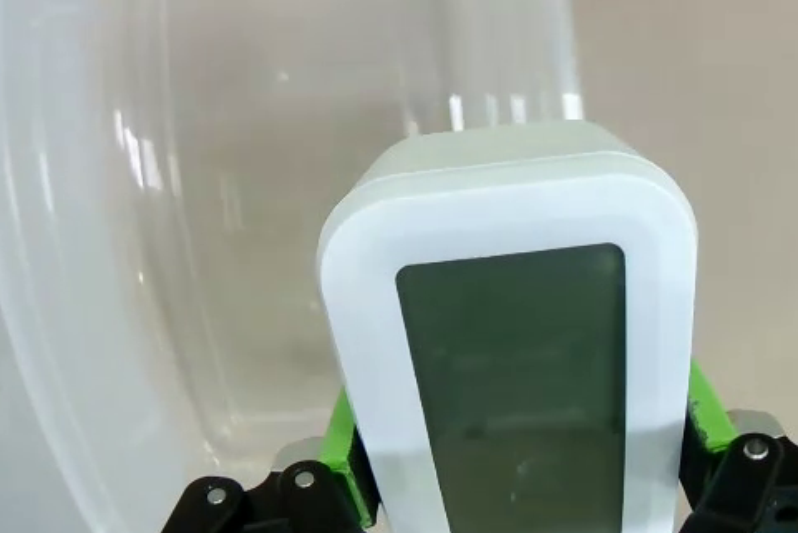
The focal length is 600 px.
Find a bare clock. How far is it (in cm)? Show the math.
Location: (515, 347)
Endpoints: (340, 359), (689, 346)
Size in pixels = sqrt((689 - 340)**2 + (359 - 346)**2) = 349 px
Real size ~ 6.6 cm
Depth = focal length * real size / size in pixels = 600 * 6.6 / 349 = 11.3 cm
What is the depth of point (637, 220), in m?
0.099
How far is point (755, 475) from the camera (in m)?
0.092
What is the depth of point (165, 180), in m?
0.269
